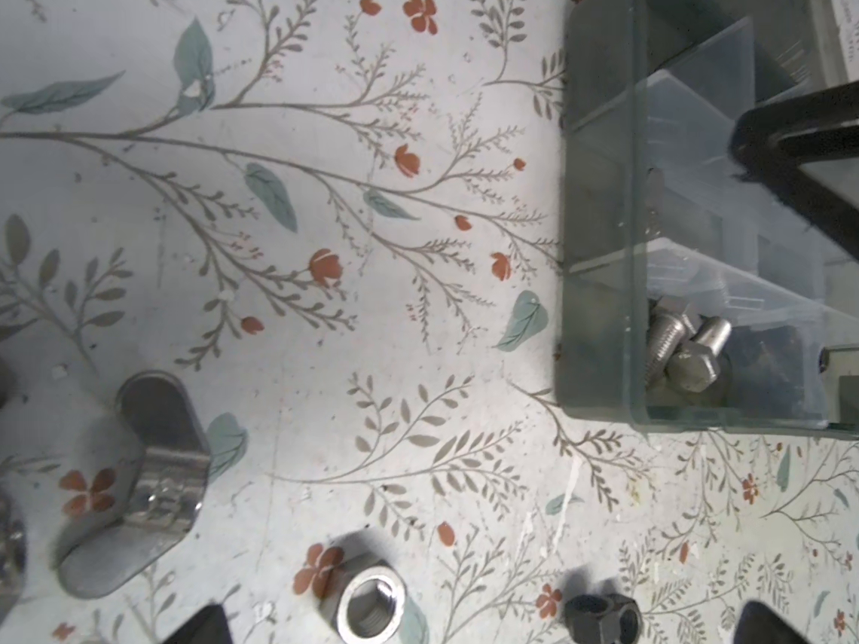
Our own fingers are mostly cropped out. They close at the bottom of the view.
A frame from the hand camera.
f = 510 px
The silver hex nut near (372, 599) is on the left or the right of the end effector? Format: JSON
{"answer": "left"}

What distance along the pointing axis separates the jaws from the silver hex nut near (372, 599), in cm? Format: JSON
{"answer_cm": 5.4}

